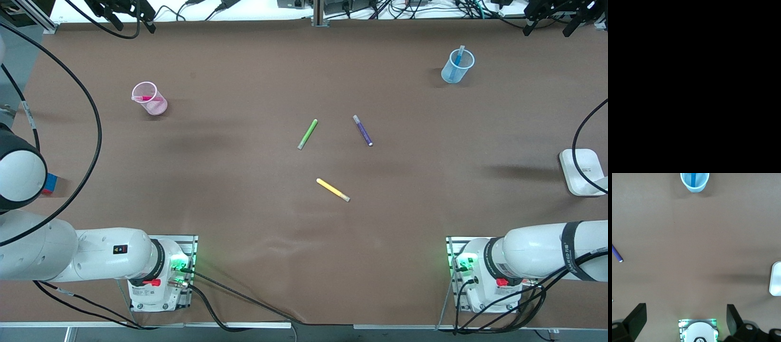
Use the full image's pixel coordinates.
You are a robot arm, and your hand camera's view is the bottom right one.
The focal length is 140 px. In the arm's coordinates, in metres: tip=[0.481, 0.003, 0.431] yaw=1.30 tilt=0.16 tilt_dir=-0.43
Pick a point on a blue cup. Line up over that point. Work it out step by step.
Blue cup: pixel (703, 185)
Going straight down, the gripper lands at: (695, 244)
Error right in the image ≈ 0.028 m
Error up in the image ≈ 0.207 m
Image right, in the arm's axes = (cos(yaw), sin(yaw)) = (cos(1.30), sin(1.30)) = (0.267, 0.964)
Image up, in the arm's axes = (-sin(yaw), cos(yaw)) = (-0.964, 0.267)
Move = error right × image right + error up × image up = 0.028 × (0.267, 0.964) + 0.207 × (-0.964, 0.267) = (-0.192, 0.082) m
New position = tip + move = (0.481, 0.003) + (-0.192, 0.082) = (0.289, 0.085) m
Distance to move = √((-0.192)² + 0.082²) = 0.209 m
Lined up already (within 0.02 m)? 0.209 ≥ 0.02, so no
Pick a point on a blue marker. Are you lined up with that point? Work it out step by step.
Blue marker: pixel (693, 178)
Going straight down, the gripper lands at: (695, 244)
Error right in the image ≈ -0.003 m
Error up in the image ≈ 0.238 m
Image right, in the arm's axes = (cos(yaw), sin(yaw)) = (cos(1.30), sin(1.30)) = (0.267, 0.964)
Image up, in the arm's axes = (-sin(yaw), cos(yaw)) = (-0.964, 0.267)
Move = error right × image right + error up × image up = -0.003 × (0.267, 0.964) + 0.238 × (-0.964, 0.267) = (-0.230, 0.061) m
New position = tip + move = (0.481, 0.003) + (-0.230, 0.061) = (0.251, 0.064) m
Distance to move = √((-0.230)² + 0.061²) = 0.238 m
Lined up (within 0.02 m)? 0.238 ≥ 0.02, so no
